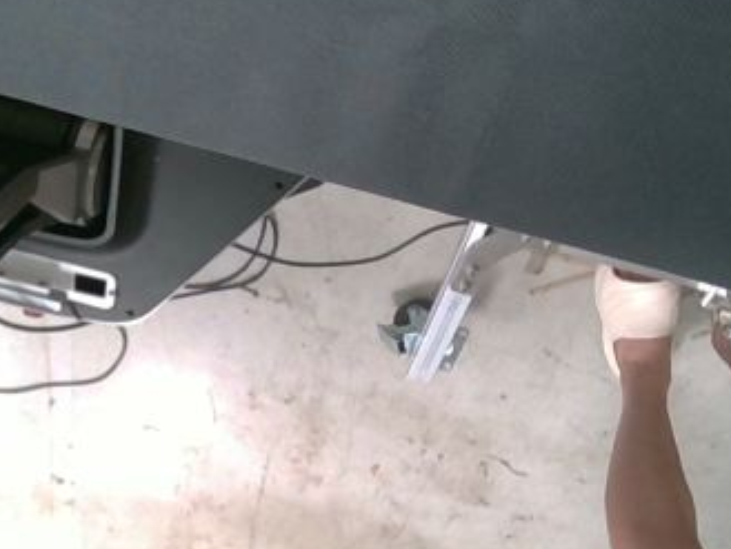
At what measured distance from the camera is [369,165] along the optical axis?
22.8cm

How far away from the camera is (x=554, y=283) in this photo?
1335 mm

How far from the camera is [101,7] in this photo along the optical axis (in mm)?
206

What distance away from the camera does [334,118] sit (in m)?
0.221

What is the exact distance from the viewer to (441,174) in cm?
22.8

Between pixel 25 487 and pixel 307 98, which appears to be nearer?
pixel 307 98

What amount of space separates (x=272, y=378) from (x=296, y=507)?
349 millimetres

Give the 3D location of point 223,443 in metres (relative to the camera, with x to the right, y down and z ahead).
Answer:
(-0.263, 0.311, 1.551)

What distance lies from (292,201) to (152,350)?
1.235 ft

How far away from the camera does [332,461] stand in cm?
158.2

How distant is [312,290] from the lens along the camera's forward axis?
4.420ft

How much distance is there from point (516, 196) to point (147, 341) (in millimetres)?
1253

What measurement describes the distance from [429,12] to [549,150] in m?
0.047

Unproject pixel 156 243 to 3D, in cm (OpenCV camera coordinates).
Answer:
(-21.4, -3.1, 87.0)

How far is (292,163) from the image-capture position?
0.229 m

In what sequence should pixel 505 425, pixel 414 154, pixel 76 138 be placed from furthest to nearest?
pixel 505 425 > pixel 76 138 > pixel 414 154

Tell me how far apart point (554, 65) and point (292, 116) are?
65 mm

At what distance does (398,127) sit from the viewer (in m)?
0.221

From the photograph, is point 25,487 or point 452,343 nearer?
point 452,343

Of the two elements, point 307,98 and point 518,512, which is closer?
point 307,98

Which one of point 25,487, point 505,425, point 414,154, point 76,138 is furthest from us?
point 25,487

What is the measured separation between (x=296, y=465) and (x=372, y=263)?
484 millimetres

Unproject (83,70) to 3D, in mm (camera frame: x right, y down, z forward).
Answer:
(-71, -52, 216)
